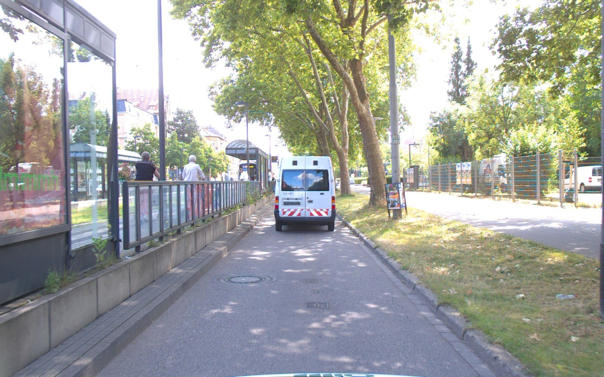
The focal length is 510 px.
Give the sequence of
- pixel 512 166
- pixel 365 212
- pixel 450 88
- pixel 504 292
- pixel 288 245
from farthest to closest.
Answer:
pixel 450 88
pixel 512 166
pixel 365 212
pixel 288 245
pixel 504 292

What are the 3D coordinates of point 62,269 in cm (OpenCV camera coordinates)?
(-229, 75, 474)

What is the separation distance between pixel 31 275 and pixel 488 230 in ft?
34.6

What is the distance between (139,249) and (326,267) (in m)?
3.50

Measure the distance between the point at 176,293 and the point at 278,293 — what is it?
1.36 metres

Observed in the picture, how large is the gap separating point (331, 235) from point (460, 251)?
535cm

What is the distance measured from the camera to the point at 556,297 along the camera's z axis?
20.1 ft

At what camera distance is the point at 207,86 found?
46655 mm

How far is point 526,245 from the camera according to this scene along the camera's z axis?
9.85m

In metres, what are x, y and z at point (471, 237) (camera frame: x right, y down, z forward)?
(3.84, 1.15, 11.83)

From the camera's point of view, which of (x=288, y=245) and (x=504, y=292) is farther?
(x=288, y=245)

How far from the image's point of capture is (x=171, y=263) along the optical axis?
8.09 meters

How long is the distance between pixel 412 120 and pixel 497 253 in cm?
4115

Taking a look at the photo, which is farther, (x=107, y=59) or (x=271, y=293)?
(x=271, y=293)

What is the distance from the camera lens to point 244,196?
789 inches

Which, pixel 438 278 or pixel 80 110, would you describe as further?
pixel 80 110

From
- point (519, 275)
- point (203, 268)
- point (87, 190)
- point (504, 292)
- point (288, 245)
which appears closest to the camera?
point (504, 292)

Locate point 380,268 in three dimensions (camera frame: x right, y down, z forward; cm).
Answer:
(132, 143, 920)

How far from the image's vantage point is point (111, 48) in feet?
20.2

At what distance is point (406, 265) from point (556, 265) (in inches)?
91.5

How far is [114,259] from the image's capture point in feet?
19.7

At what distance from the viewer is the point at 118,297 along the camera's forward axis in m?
5.81

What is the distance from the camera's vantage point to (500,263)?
850 centimetres
